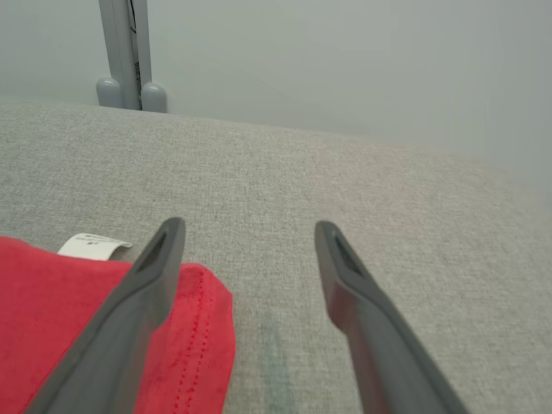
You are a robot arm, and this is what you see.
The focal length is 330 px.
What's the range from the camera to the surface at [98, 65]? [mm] 476 millimeters, roughly.
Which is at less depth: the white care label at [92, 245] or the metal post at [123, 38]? The white care label.
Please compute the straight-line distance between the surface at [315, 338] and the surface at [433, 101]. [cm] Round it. I'd say 51 centimeters.
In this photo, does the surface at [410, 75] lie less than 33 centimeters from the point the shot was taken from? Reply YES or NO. NO
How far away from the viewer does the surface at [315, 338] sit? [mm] That's 145 millimeters.
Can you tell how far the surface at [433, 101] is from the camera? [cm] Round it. About 54 centimeters from the camera.
